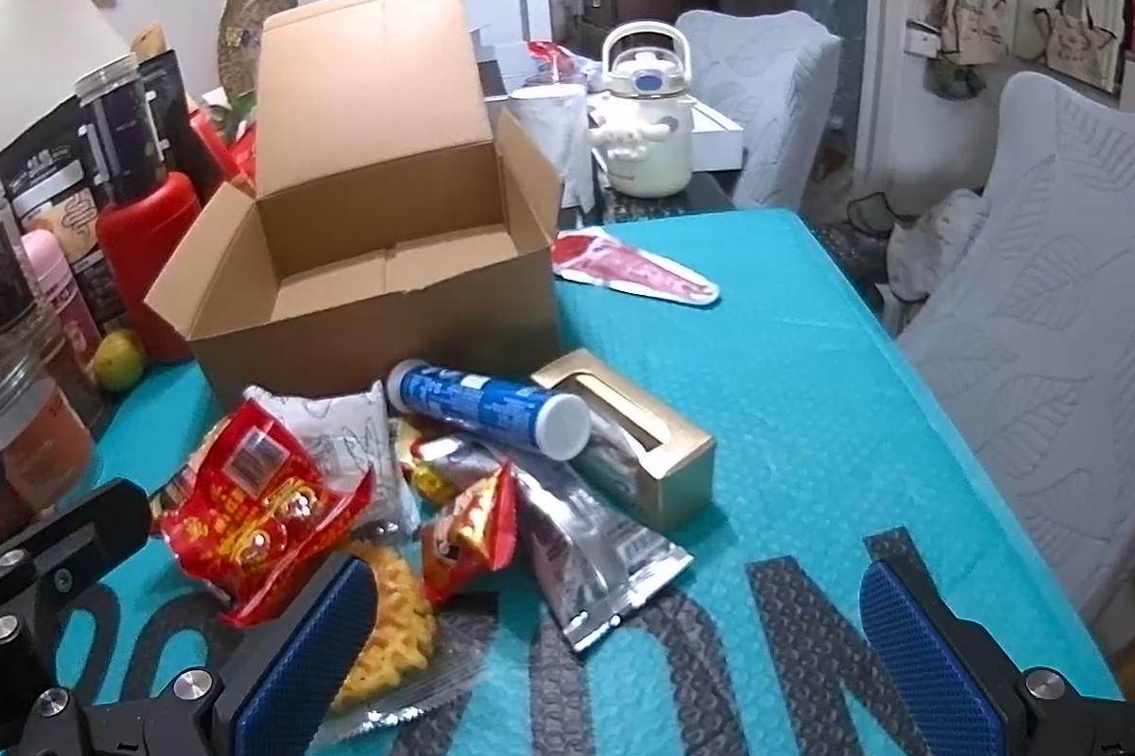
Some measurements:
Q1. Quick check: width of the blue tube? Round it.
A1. Roughly 3 cm

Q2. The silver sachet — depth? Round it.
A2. Roughly 24 cm

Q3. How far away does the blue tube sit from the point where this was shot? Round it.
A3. Roughly 26 cm

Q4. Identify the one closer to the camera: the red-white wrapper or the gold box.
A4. The gold box

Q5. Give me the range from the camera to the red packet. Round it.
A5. Roughly 22 cm

